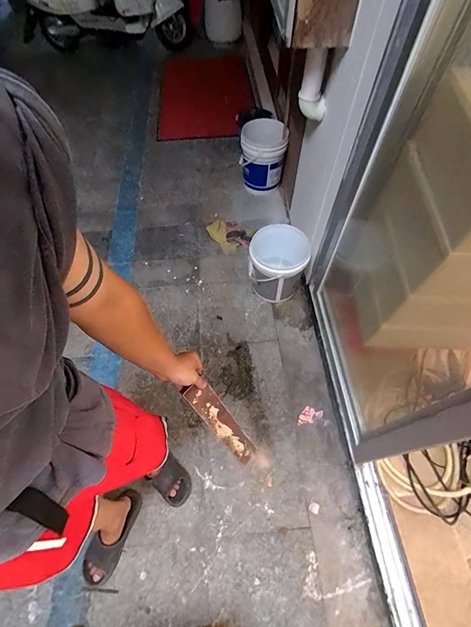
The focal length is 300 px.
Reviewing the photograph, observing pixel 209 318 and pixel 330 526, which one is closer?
pixel 330 526

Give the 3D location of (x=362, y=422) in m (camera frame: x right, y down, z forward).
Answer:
(0.538, 0.461, 1.290)

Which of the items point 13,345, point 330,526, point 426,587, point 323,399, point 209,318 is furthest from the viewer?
point 209,318

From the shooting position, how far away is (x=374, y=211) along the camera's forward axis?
4.235 feet

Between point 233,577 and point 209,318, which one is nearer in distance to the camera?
point 233,577

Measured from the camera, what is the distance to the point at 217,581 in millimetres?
1100

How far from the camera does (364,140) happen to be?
1.15m

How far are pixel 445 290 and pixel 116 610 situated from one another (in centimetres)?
149.6

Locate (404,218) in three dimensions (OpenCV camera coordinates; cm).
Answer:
(61.2, -34.4, 110.1)

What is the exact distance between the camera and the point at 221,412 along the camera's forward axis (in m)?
0.83

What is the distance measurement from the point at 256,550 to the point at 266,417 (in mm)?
490

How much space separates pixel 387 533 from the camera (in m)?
1.12

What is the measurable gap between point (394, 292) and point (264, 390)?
717 mm

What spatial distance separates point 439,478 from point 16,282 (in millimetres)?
1478

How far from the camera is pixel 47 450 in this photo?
1.243 feet

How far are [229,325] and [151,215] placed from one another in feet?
3.37

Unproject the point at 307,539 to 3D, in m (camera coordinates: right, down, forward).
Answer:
(0.275, 0.860, 1.162)

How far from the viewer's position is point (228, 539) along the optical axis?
1.17 meters

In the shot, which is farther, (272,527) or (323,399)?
(323,399)

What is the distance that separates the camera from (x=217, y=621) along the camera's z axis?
103.8cm

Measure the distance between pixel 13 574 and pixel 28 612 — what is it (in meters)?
0.71

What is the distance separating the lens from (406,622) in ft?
3.30

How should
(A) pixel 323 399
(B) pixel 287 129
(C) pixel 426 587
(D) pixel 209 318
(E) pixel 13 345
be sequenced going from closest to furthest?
1. (E) pixel 13 345
2. (C) pixel 426 587
3. (A) pixel 323 399
4. (D) pixel 209 318
5. (B) pixel 287 129
